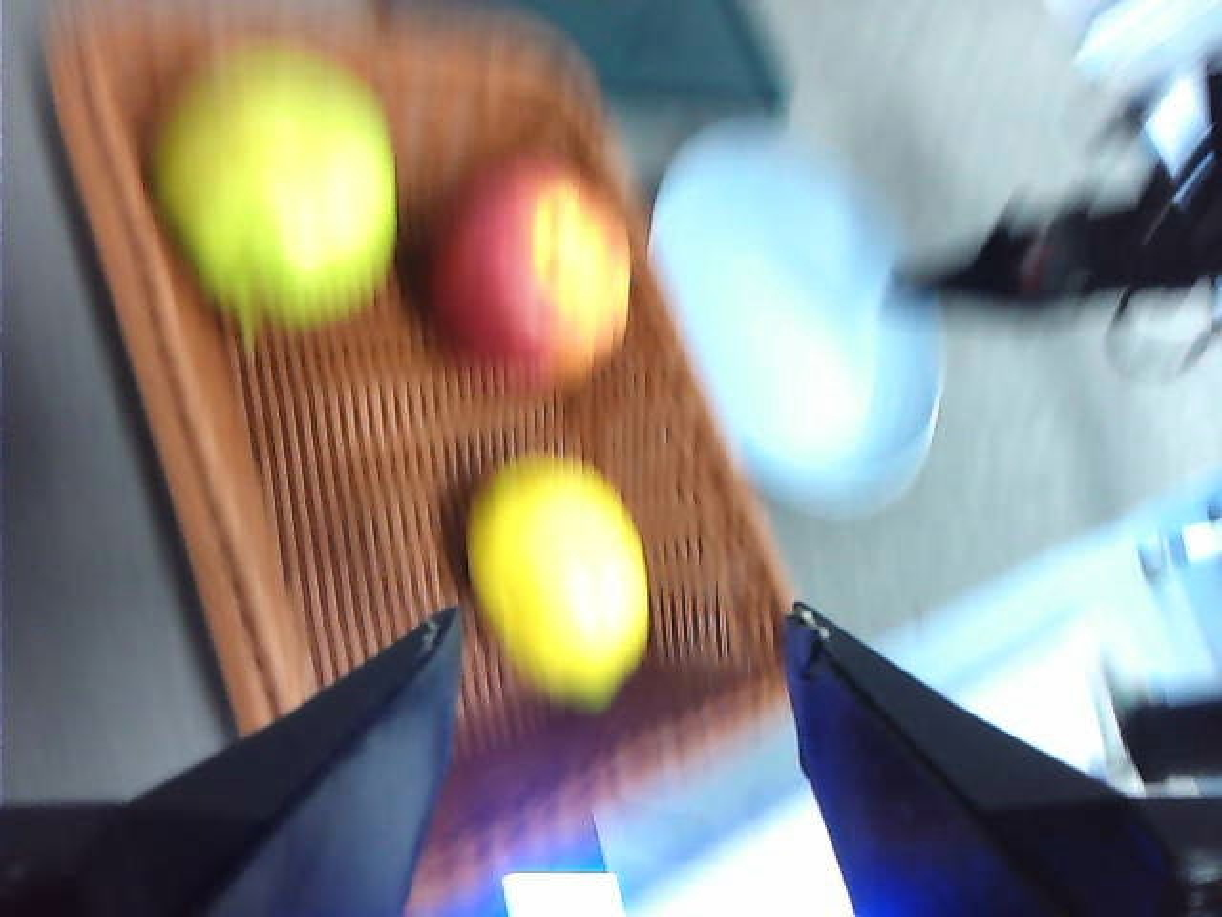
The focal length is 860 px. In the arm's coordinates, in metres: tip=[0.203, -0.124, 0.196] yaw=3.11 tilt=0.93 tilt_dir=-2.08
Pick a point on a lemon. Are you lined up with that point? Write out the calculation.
Lemon: at (558, 579)
Going straight down, the gripper lands at: (624, 635)
Offset right in the picture ≈ 0.056 m (measured parallel to the ground, though from here the point appears left of the landing spot)
Offset up in the picture ≈ 0.053 m
Picture right, in the arm's axes = (cos(yaw), sin(yaw)) = (cos(3.11), sin(3.11)) = (-1.000, 0.032)
Picture up, in the arm's axes = (-sin(yaw), cos(yaw)) = (-0.032, -1.000)
Move = offset right × picture right + offset up × picture up = 0.056 × (-1.000, 0.032) + 0.053 × (-0.032, -1.000) = (-0.058, -0.051) m
Target = tip + move = (0.203, -0.124) + (-0.058, -0.051) = (0.145, -0.175) m
Distance to move = √((-0.058)² + (-0.051)²) = 0.077 m
Lined up (within 0.02 m)? 0.077 ≥ 0.02, so no
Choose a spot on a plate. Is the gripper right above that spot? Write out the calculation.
Plate: at (802, 344)
Going straight down, the gripper lands at: (624, 635)
Offset right in the picture ≈ 0.233 m
Offset up in the picture ≈ 0.231 m
Picture right, in the arm's axes = (cos(yaw), sin(yaw)) = (cos(3.11), sin(3.11)) = (-1.000, 0.032)
Picture up, in the arm's axes = (-sin(yaw), cos(yaw)) = (-0.032, -1.000)
Move = offset right × picture right + offset up × picture up = 0.233 × (-1.000, 0.032) + 0.231 × (-0.032, -1.000) = (-0.240, -0.224) m
Target = tip + move = (0.203, -0.124) + (-0.240, -0.224) = (-0.037, -0.348) m
Distance to move = √((-0.240)² + (-0.224)²) = 0.328 m
Lined up (within 0.02 m)? 0.328 ≥ 0.02, so no
